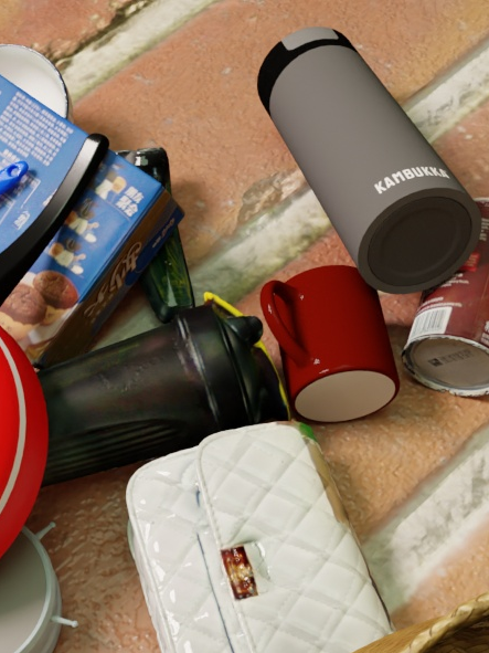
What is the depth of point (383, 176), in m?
0.690
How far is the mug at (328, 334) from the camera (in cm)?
68.1
